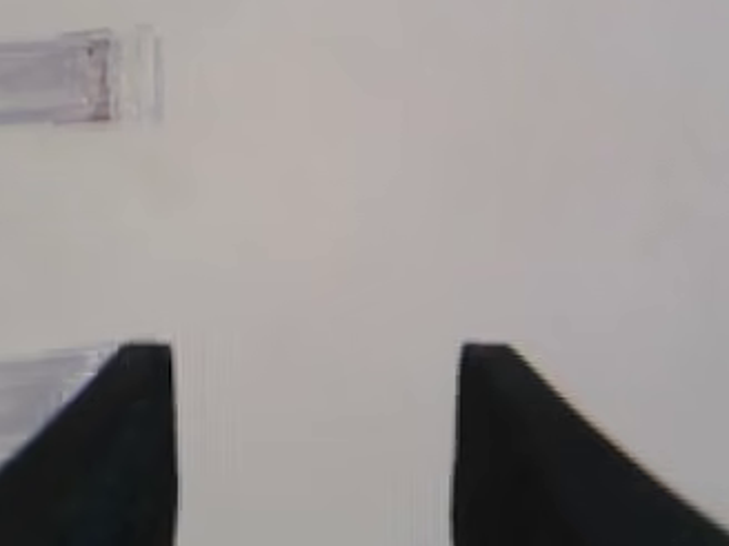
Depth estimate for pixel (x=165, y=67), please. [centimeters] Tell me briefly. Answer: Its depth is about 39 centimeters.
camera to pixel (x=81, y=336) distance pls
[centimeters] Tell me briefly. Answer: Approximately 34 centimeters.
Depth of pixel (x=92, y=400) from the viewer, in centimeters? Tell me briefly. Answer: Approximately 10 centimeters.
